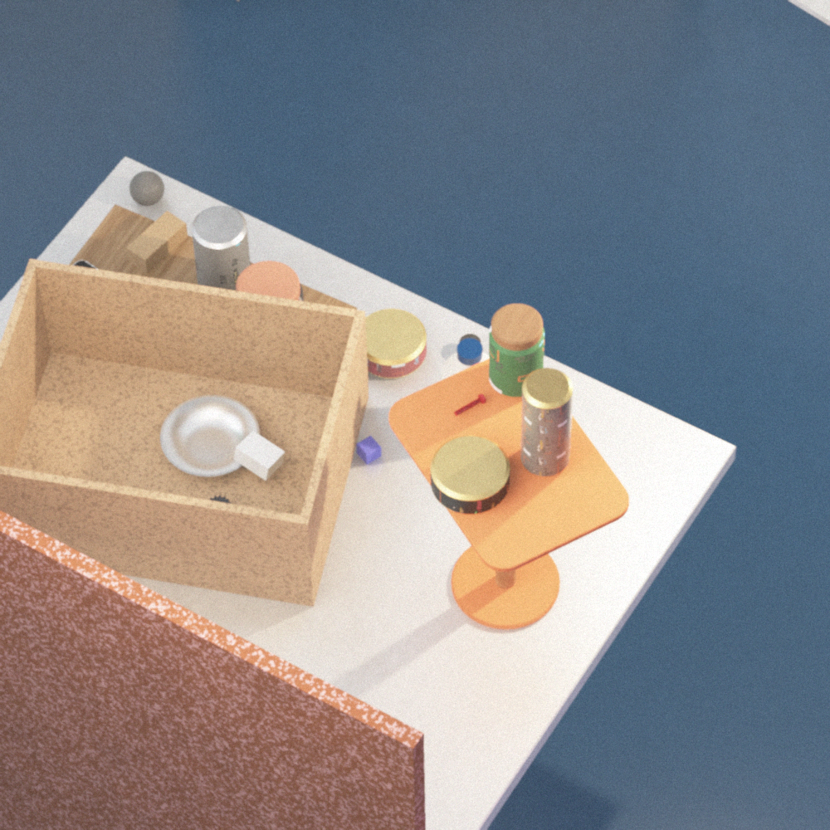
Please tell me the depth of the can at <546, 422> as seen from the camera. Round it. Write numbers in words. Three hundred thirty-eight centimetres.
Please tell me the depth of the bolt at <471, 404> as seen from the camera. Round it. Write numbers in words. Three hundred fifty-two centimetres.
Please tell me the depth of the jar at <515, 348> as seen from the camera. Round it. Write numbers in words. Three hundred forty-five centimetres.
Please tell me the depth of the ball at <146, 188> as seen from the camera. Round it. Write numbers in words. Three hundred ninety-nine centimetres.
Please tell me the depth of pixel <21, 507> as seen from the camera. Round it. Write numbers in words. Three hundred sixty-three centimetres.
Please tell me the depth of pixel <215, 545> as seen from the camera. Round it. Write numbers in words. Three hundred sixty-one centimetres.
